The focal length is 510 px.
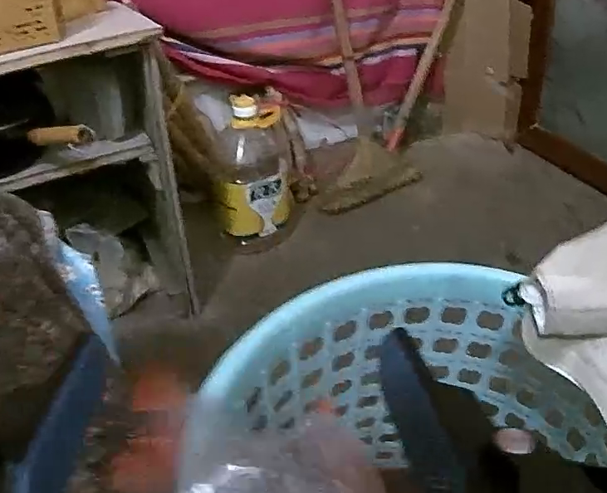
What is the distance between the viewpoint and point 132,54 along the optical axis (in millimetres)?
709

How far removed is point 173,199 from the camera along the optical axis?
2.700 feet

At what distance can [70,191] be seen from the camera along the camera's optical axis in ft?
3.146

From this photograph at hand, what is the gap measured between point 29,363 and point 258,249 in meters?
0.908

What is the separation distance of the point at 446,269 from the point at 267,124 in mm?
783

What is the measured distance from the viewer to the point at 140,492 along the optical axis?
0.182m

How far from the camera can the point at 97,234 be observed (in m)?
0.913

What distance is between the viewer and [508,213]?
128.0 cm

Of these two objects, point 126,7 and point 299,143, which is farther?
point 299,143

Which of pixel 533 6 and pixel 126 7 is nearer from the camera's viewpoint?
pixel 126 7

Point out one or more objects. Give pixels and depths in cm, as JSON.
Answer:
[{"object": "bottle", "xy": [252, 182], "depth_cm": 106.1}, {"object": "basket", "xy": [447, 314], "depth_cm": 30.1}]

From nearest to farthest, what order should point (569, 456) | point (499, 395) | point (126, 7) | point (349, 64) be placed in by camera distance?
point (569, 456)
point (499, 395)
point (126, 7)
point (349, 64)

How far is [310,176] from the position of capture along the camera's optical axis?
4.333 ft

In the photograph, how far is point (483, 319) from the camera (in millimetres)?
299

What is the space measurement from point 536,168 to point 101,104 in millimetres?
1282

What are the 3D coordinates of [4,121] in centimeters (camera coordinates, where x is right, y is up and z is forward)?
(-44.6, 18.5, 66.0)

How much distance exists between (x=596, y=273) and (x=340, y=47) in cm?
118.8

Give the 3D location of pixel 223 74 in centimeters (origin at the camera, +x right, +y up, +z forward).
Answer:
(-18.8, 41.6, 118.2)
